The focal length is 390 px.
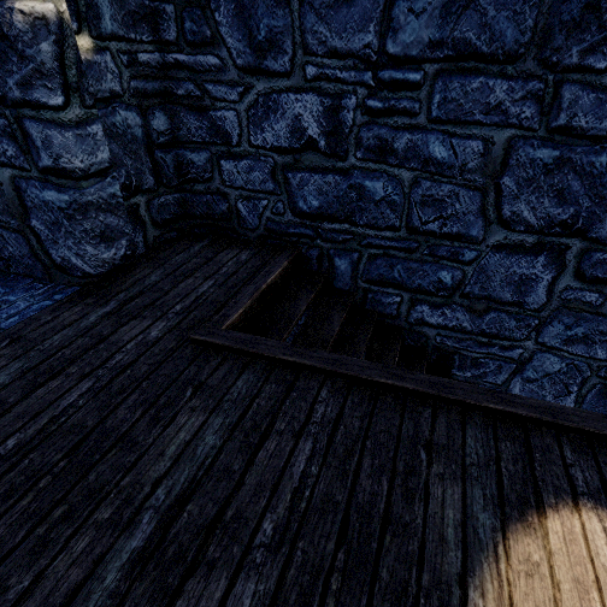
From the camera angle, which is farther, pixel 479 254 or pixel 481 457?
pixel 479 254

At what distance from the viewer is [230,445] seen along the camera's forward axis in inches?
86.0

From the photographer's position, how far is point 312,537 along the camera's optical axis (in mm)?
1737

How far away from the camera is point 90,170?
128 inches

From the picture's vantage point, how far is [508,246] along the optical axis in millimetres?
3711

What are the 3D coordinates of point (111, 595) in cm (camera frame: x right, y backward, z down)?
(-76, -157, 116)

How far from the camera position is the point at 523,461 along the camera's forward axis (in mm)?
2068

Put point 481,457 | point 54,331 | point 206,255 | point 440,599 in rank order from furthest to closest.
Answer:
1. point 206,255
2. point 54,331
3. point 481,457
4. point 440,599

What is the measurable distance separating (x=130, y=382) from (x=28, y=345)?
94 cm

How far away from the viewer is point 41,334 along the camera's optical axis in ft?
10.1

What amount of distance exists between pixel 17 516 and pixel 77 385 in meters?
0.87

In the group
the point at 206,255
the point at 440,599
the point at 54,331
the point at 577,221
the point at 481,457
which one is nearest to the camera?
the point at 440,599

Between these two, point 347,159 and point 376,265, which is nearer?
point 347,159

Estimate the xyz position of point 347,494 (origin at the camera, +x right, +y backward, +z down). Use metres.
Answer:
(0.23, -1.92, 0.97)

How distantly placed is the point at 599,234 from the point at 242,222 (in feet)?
12.1

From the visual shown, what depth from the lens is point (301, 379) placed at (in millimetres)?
2650

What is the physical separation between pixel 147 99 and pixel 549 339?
483 centimetres

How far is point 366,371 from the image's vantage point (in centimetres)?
263

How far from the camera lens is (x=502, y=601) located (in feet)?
4.91

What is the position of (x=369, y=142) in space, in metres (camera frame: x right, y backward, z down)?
(0.65, -3.73, -1.55)

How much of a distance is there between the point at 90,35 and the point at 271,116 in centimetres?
155

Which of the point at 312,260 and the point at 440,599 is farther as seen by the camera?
the point at 312,260

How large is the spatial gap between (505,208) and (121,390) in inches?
140
